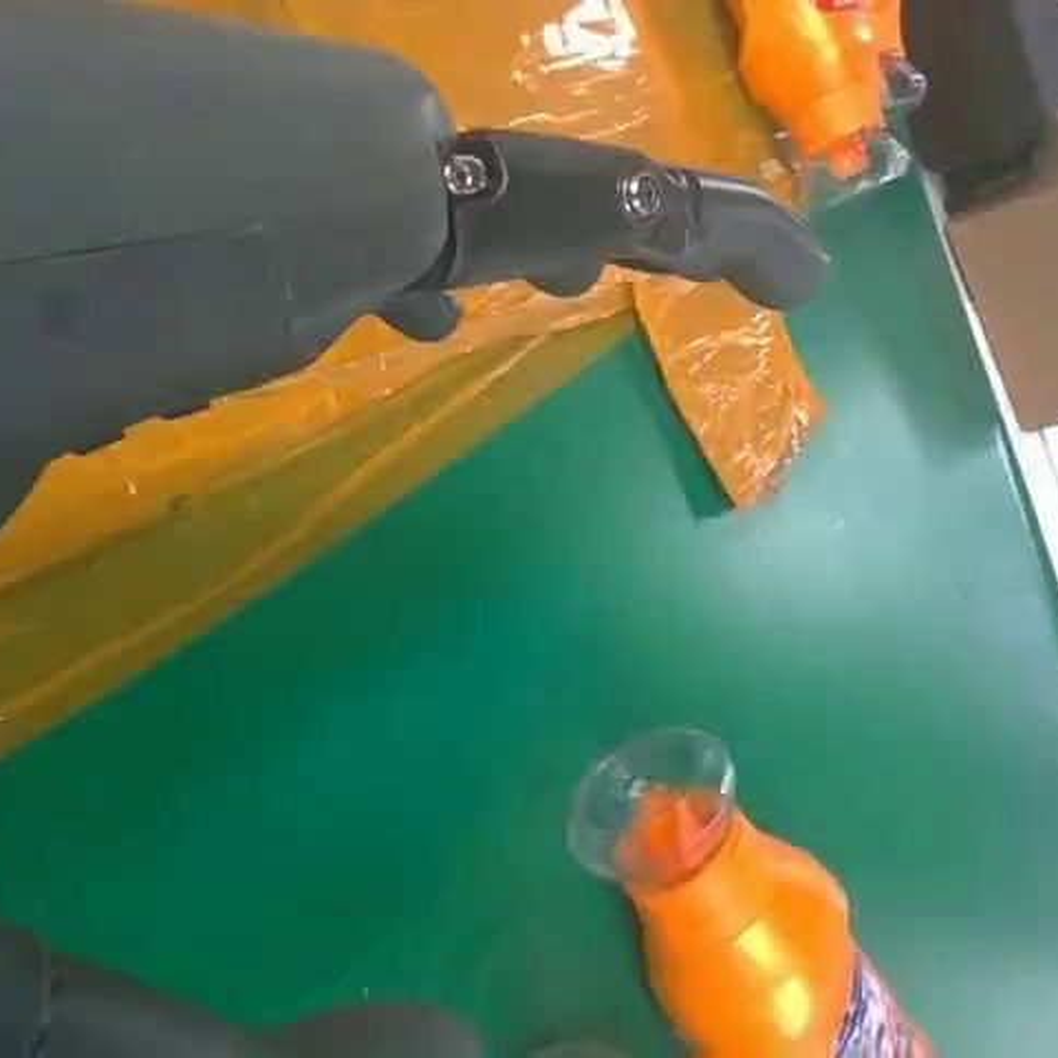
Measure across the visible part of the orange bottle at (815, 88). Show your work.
True span ≈ 7.3 cm
Edges: (750, 88), (882, 88)
Span in pixels = 882 - 750 = 132 px
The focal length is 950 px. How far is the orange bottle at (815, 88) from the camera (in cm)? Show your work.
Depth = focal length × true span / span in pixels = 950 × 7.3 / 132 = 52.5 cm
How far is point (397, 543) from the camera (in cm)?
29.8
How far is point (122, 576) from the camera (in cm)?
23.2
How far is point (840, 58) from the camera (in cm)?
50.4
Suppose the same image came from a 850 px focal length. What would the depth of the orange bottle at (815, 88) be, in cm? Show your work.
Depth = focal length × true span / span in pixels = 850 × 7.3 / 132 = 47.0 cm
